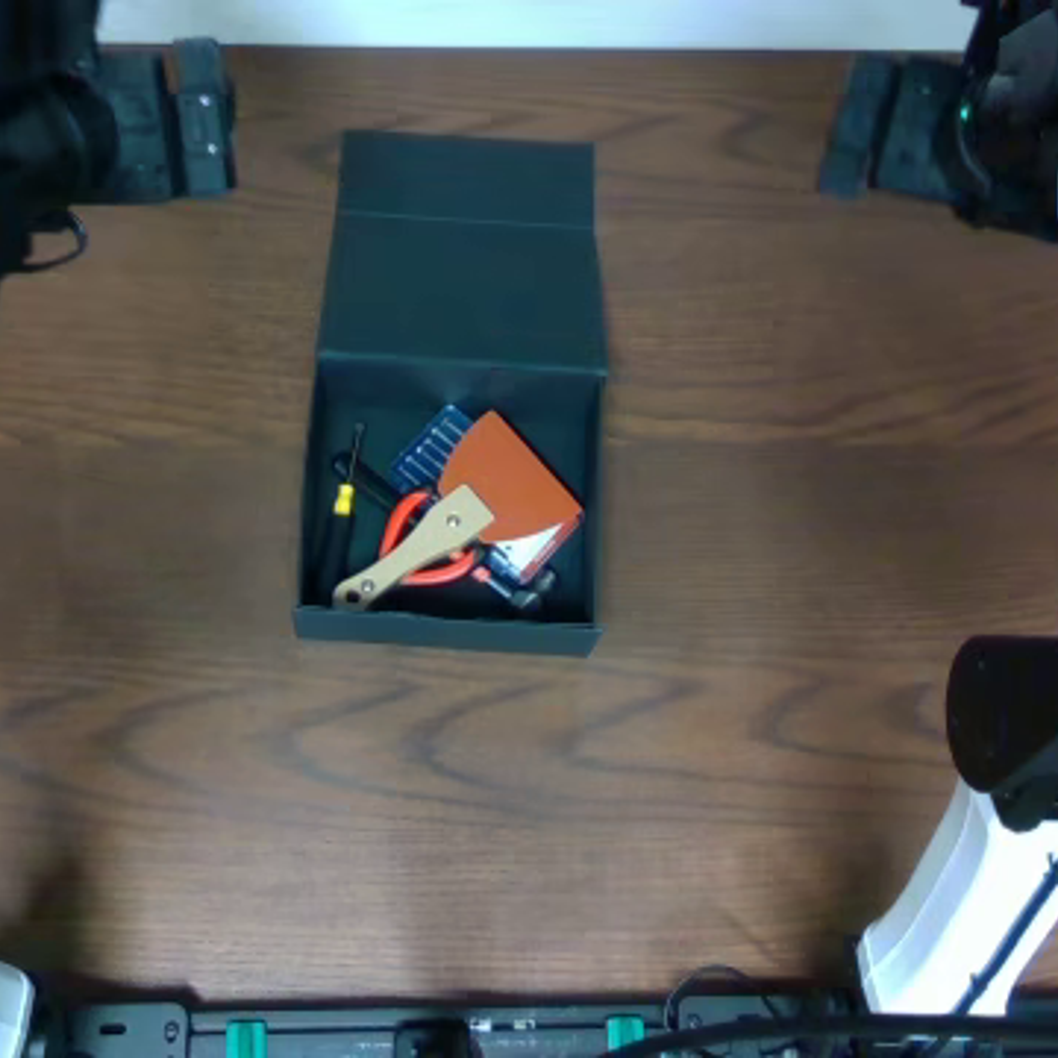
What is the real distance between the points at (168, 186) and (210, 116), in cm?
3.7
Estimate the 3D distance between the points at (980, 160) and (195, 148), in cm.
35.5
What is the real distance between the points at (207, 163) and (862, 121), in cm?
32.7
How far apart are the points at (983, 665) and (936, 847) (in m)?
0.134
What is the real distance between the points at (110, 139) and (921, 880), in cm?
51.1
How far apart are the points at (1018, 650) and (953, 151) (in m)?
0.255
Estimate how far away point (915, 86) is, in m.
0.650
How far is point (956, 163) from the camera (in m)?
0.629
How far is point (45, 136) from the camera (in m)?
0.535
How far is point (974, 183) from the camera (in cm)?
62.9
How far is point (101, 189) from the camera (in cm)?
60.9
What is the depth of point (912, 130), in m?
0.652
